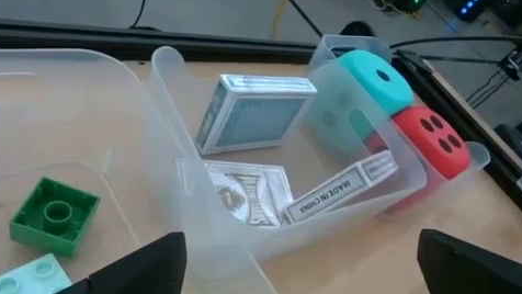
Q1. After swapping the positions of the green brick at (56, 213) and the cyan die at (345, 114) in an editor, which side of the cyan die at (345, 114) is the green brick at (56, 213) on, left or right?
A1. right

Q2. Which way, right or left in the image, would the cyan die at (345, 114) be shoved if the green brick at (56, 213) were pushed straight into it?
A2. right

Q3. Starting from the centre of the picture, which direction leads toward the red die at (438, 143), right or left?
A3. right

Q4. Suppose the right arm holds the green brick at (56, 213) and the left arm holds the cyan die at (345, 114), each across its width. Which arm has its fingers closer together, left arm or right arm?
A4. right arm

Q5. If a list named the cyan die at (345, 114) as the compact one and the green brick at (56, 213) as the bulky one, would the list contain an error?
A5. yes

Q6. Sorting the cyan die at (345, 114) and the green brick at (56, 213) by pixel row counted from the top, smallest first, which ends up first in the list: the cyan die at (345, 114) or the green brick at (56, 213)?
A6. the cyan die

